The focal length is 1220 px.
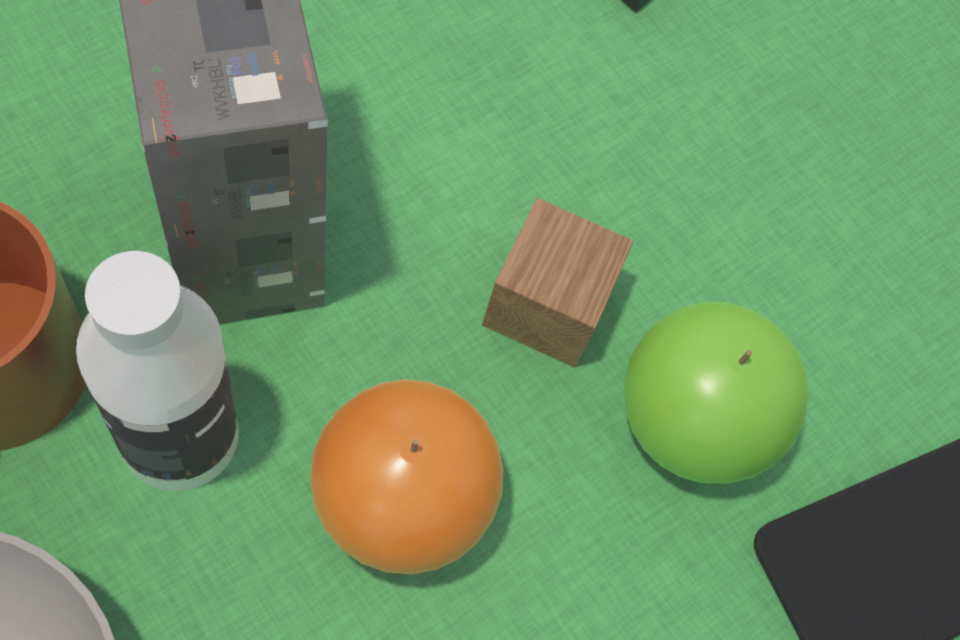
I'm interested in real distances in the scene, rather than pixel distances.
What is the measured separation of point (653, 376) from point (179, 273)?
0.200 metres

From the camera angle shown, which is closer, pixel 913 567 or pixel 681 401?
pixel 681 401

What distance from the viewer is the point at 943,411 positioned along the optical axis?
584mm

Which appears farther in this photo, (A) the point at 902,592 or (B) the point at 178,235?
(A) the point at 902,592

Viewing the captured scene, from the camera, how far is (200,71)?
422 mm

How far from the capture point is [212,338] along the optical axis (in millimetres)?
436

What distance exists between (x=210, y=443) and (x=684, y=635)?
217 millimetres

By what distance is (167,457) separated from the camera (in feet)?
1.573

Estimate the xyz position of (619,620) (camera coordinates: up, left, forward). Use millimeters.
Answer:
(-129, -60, 525)

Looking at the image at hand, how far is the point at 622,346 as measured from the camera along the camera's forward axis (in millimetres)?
577

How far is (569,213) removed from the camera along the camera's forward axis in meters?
0.547

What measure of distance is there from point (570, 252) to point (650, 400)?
0.077 m

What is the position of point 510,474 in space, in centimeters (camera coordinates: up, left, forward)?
(-6.9, -1.4, 54.5)

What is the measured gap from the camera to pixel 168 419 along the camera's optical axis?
441mm

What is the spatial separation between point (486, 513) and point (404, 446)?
1.76 inches

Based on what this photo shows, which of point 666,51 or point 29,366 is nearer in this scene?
point 29,366

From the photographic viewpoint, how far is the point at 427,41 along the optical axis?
63.2cm
